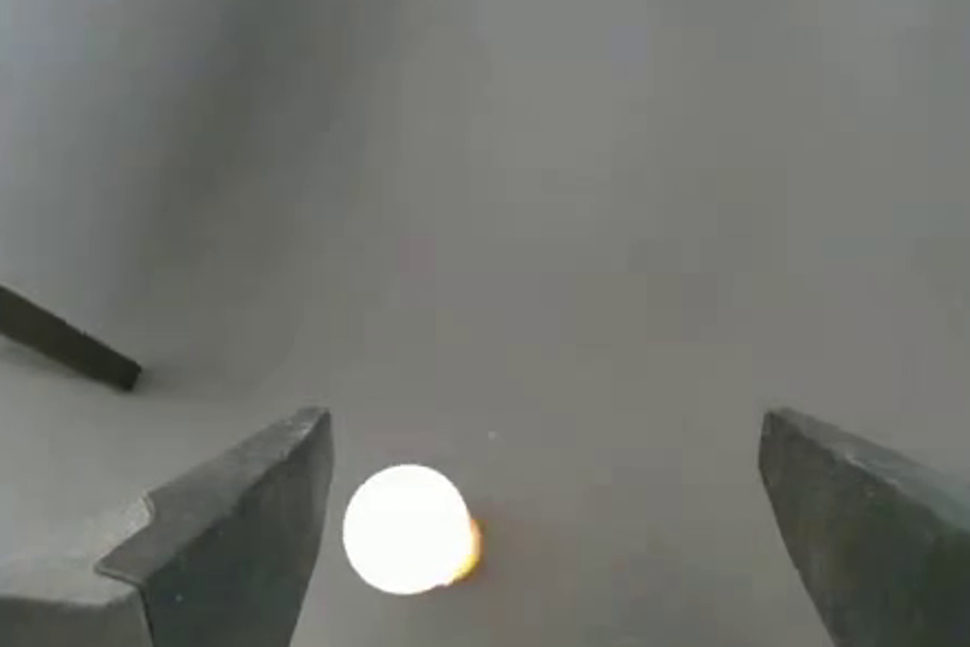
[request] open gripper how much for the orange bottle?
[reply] 2.8 cm
